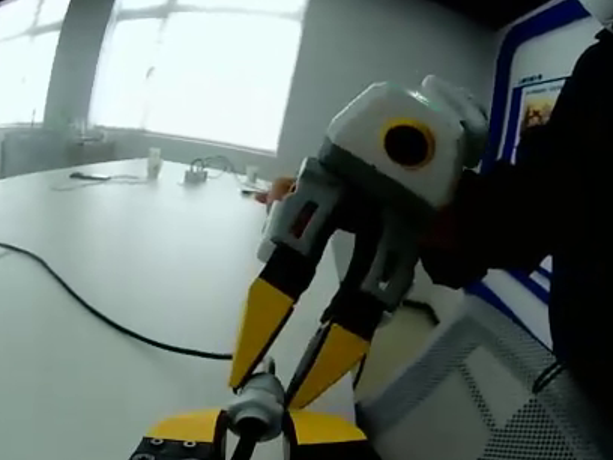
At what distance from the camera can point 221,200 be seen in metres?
1.11

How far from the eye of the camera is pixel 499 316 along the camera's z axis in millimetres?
228

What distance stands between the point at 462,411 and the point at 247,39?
8.868 ft

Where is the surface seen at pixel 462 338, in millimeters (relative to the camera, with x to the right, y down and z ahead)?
(146, 93, 254)

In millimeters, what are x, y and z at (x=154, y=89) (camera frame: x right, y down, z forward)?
(-1256, -1269, 2345)

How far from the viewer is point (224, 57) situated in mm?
2276

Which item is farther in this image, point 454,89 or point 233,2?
point 233,2

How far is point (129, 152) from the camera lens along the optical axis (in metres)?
2.43

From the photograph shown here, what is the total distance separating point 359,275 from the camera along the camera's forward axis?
16.0 centimetres

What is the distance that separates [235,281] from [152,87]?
2560 mm

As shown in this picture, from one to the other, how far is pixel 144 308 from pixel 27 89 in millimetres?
3846

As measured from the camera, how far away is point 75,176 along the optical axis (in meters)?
1.01

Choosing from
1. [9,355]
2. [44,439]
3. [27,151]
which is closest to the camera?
[44,439]

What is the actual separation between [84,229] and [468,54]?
2.79 meters

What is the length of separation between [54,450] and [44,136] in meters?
2.89

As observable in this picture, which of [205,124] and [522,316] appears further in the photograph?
[205,124]

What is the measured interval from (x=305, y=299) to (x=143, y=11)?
10.096ft

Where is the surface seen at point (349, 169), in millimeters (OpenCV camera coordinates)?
(25, -35, 178)

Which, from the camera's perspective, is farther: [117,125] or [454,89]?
[117,125]

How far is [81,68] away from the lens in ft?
7.25

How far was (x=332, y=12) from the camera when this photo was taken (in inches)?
82.78

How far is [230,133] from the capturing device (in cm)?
243.1

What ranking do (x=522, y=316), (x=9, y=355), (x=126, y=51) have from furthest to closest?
(x=126, y=51) > (x=522, y=316) > (x=9, y=355)
